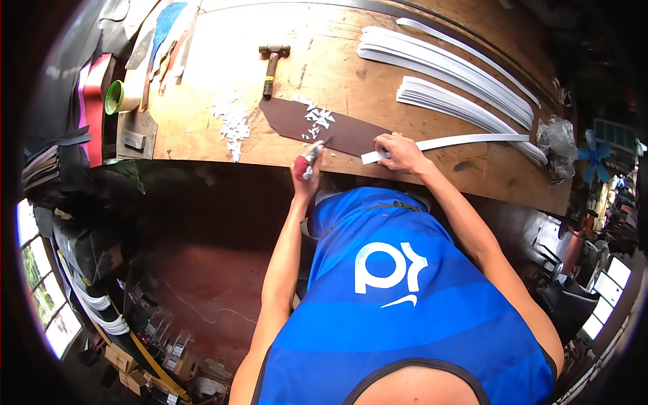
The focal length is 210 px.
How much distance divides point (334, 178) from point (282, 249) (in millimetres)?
856

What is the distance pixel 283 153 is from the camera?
546 mm

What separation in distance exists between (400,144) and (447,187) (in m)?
0.145

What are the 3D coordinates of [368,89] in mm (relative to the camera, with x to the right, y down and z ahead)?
(91, -312, 501)

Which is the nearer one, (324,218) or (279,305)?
(279,305)

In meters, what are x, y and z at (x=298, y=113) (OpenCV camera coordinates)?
(-0.099, -0.239, 0.509)

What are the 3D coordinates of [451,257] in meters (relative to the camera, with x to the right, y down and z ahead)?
(0.172, 0.081, 0.266)

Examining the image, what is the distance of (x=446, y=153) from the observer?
561 mm

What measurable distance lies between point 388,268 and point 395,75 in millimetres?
507

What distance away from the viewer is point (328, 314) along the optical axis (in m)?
0.216

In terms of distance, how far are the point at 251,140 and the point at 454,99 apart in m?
0.616

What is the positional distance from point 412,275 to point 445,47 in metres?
0.669

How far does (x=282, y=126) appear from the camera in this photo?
52.2 centimetres

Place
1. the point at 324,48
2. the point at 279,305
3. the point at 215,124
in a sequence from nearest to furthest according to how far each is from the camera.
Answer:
the point at 279,305 < the point at 324,48 < the point at 215,124

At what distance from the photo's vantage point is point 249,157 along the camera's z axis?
0.539m

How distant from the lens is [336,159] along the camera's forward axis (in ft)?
1.820

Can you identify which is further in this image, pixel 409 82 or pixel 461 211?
pixel 409 82

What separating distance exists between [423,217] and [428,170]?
107 millimetres

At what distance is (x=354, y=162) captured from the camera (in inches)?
22.02

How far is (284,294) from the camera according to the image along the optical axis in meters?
0.367

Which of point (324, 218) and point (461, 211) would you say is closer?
point (461, 211)

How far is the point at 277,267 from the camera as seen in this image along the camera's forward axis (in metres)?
0.400

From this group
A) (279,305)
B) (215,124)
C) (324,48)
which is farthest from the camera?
(215,124)
